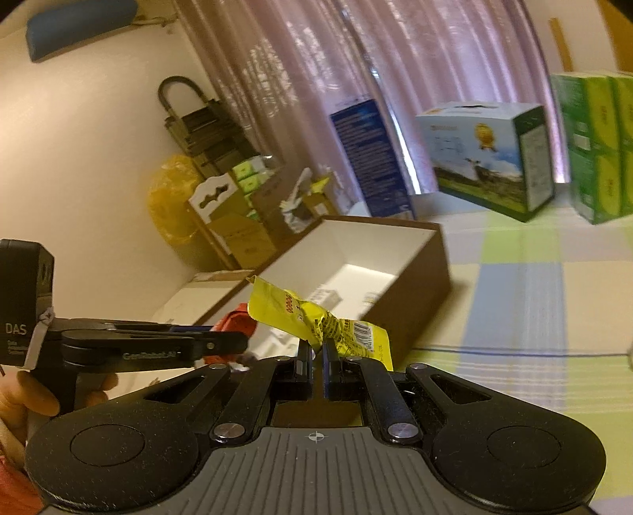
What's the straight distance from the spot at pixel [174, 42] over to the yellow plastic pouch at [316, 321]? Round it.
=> 230 cm
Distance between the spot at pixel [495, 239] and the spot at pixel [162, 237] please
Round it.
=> 163 cm
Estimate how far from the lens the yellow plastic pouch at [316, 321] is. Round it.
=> 14 cm
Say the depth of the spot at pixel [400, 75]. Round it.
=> 117 cm
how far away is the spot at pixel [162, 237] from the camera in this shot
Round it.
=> 155 cm
